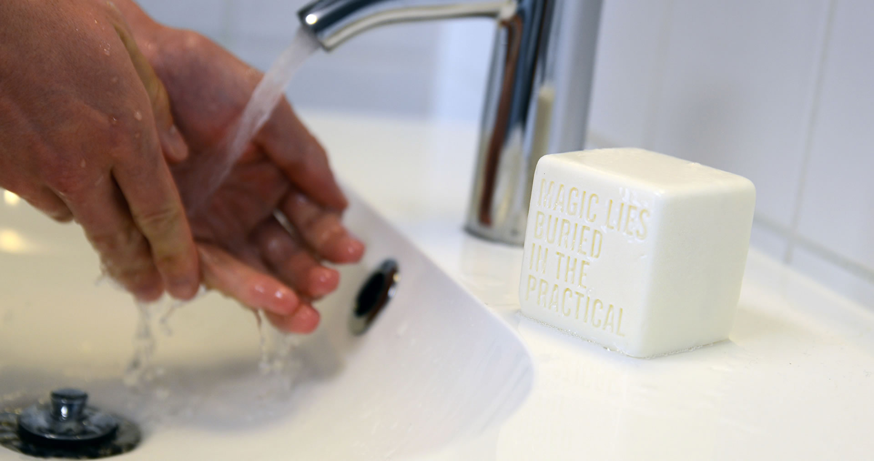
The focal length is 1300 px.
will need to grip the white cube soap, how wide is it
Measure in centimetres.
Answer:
Looks like 7.9 cm.
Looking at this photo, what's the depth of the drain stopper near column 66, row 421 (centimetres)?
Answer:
About 59.7 cm from the camera.
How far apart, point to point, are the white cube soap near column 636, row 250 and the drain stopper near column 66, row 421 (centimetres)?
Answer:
They're about 28.0 cm apart.
